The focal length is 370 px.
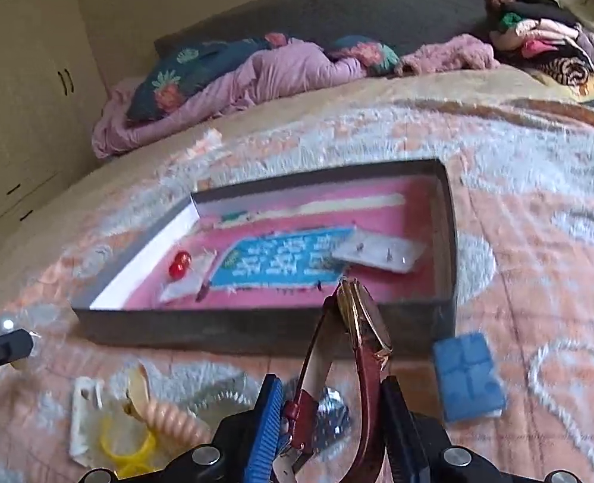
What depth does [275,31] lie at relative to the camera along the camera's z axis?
1.913m

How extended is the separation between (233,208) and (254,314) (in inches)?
10.18

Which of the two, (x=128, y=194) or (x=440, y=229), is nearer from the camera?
(x=440, y=229)

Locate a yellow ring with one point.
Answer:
(128, 450)

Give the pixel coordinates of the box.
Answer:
(274, 331)

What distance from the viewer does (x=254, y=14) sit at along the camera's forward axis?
6.316ft

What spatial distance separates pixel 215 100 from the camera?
5.014 ft

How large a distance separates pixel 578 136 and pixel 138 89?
1.663 meters

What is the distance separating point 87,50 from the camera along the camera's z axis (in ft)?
7.704

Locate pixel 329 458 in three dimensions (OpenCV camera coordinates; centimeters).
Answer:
(1.5, 10.6, 15.7)

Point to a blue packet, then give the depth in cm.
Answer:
[471, 378], 14.8 cm

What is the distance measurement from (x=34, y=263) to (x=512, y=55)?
190.5cm

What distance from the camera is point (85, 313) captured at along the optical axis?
26.8 centimetres

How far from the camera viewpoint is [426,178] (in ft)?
1.165

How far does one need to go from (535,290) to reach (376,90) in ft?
3.488

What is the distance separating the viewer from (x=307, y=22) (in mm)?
1849

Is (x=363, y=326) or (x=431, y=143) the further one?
(x=431, y=143)

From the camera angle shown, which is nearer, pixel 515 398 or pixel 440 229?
pixel 515 398

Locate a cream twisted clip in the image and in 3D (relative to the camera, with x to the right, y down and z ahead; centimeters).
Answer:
(172, 420), at (-6.7, 9.0, 16.6)

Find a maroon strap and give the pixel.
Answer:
(363, 381)

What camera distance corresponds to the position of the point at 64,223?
0.809 meters

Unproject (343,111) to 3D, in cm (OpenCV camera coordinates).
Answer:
(10.6, -31.9, 84.8)
